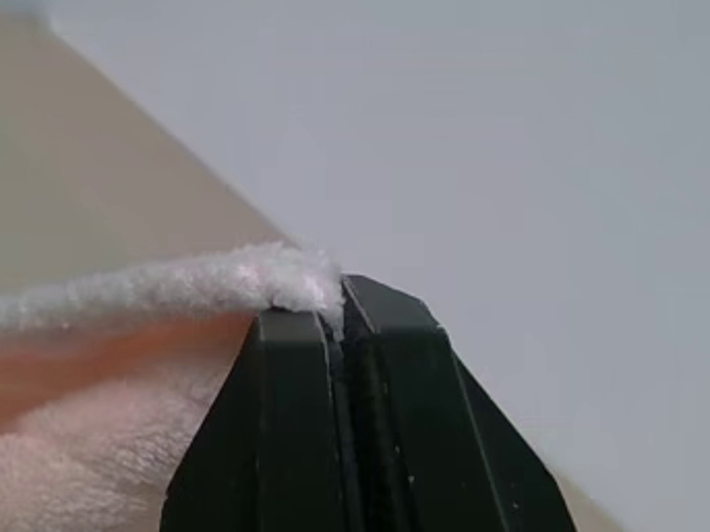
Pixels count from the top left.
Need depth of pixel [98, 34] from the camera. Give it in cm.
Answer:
Around 82.7 centimetres.
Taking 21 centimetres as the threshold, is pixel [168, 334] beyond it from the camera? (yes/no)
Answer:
no
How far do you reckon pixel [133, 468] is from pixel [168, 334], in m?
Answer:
It comes to 0.015 metres.
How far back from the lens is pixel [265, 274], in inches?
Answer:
The depth is 3.5 inches.
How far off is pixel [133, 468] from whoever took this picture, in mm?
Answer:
About 86 millimetres.
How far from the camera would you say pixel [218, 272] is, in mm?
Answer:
It's roughly 88 millimetres from the lens.
